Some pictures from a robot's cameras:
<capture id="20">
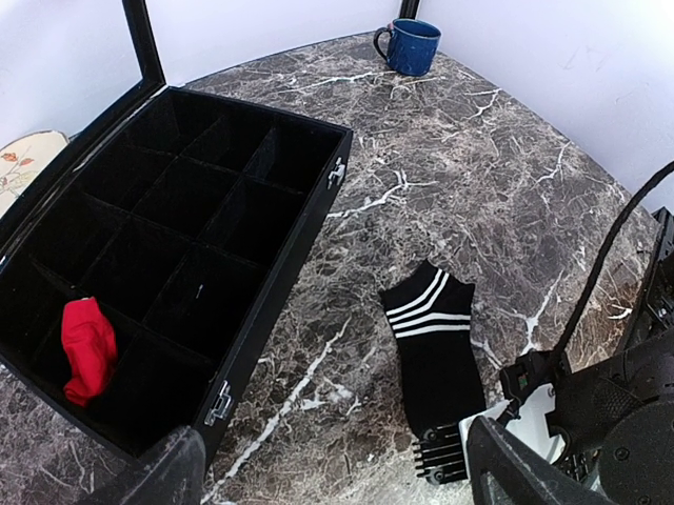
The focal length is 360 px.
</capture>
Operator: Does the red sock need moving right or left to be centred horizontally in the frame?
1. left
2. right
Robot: 2. right
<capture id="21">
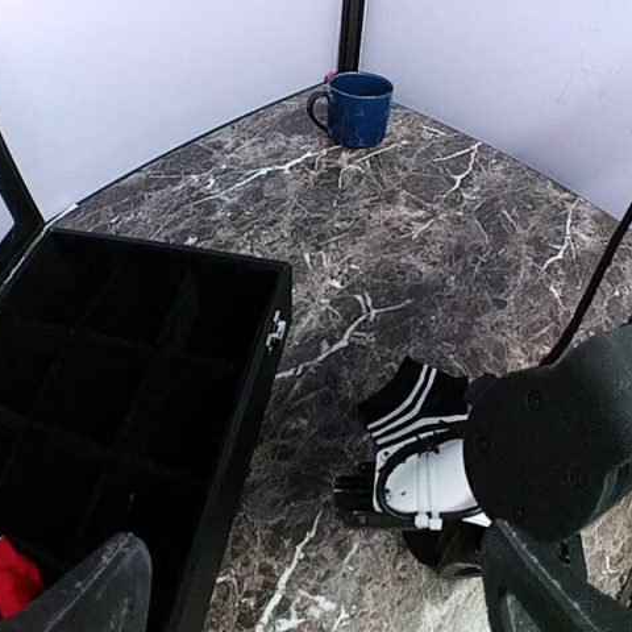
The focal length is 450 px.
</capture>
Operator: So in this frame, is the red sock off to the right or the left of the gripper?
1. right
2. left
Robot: 2. left
